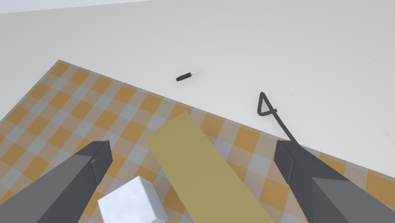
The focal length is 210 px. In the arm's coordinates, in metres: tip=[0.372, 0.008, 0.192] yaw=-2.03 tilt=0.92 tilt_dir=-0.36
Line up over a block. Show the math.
Block: pixel (202, 175)
Spot straight below the gripper: (208, 185)
Offset right in the image ≈ -0.005 m
Offset up in the image ≈ 0.009 m
Image right, in the arm's axes = (cos(yaw), sin(yaw)) = (cos(-2.03), sin(-2.03)) = (-0.443, -0.896)
Image up, in the arm's axes = (-sin(yaw), cos(yaw)) = (0.896, -0.443)
Move = offset right × image right + offset up × image up = -0.005 × (-0.443, -0.896) + 0.009 × (0.896, -0.443) = (0.010, 0.000) m
Goal = tip + move = (0.372, 0.008) + (0.010, 0.000) = (0.382, 0.008) m
Distance to move = √(0.010² + 0.000²) = 0.010 m
Lined up before the move (within 0.02 m)? 0.010 < 0.02, so yes
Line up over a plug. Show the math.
Plug: pixel (187, 75)
Spot straight below the gripper: (208, 185)
Offset right in the image ≈ -0.034 m
Offset up in the image ≈ 0.186 m
Image right, in the arm's axes = (cos(yaw), sin(yaw)) = (cos(-2.03), sin(-2.03)) = (-0.443, -0.896)
Image up, in the arm's axes = (-sin(yaw), cos(yaw)) = (0.896, -0.443)
Move = offset right × image right + offset up × image up = -0.034 × (-0.443, -0.896) + 0.186 × (0.896, -0.443) = (0.182, -0.052) m
Goal = tip + move = (0.372, 0.008) + (0.182, -0.052) = (0.554, -0.044) m
Distance to move = √(0.182² + (-0.052)²) = 0.189 m
Lined up before the move (within 0.02 m)? 0.189 ≥ 0.02, so no
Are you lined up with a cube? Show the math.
Cube: pixel (133, 203)
Spot straight below the gripper: (208, 185)
Offset right in the image ≈ -0.081 m
Offset up in the image ≈ -0.014 m
Image right, in the arm's axes = (cos(yaw), sin(yaw)) = (cos(-2.03), sin(-2.03)) = (-0.443, -0.896)
Image up, in the arm's axes = (-sin(yaw), cos(yaw)) = (0.896, -0.443)
Move = offset right × image right + offset up × image up = -0.081 × (-0.443, -0.896) + (-0.014) × (0.896, -0.443) = (0.023, 0.079) m
Goal = tip + move = (0.372, 0.008) + (0.023, 0.079) = (0.395, 0.087) m
Distance to move = √(0.023² + 0.079²) = 0.082 m
Lined up (within 0.02 m)? 0.082 ≥ 0.02, so no
